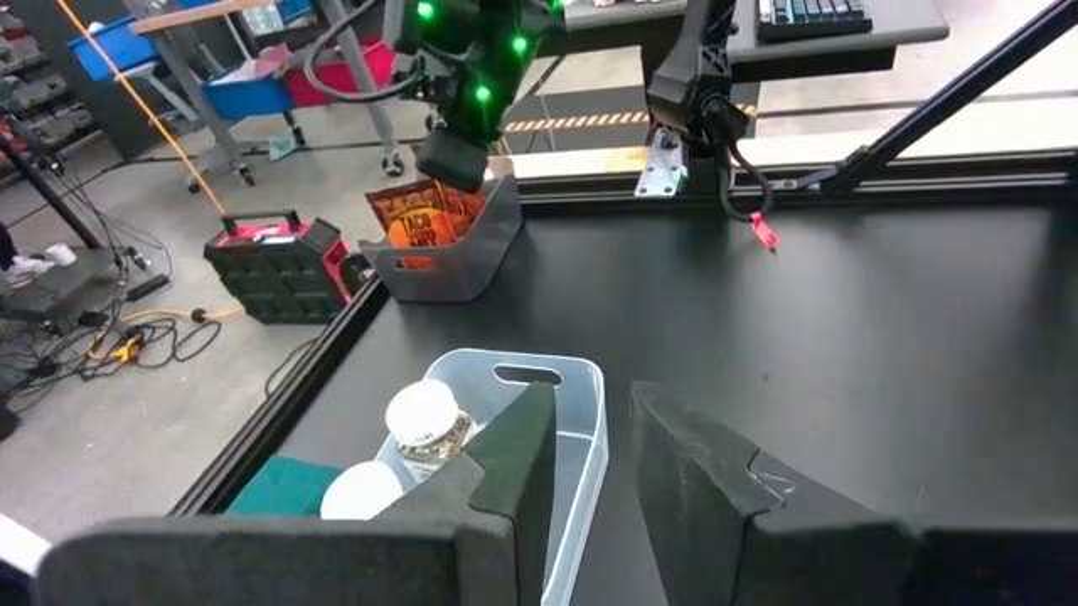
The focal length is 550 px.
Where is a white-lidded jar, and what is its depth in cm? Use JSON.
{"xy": [432, 428], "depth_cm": 34.3}
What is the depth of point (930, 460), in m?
0.37
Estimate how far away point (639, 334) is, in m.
0.52
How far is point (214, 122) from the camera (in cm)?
342.8
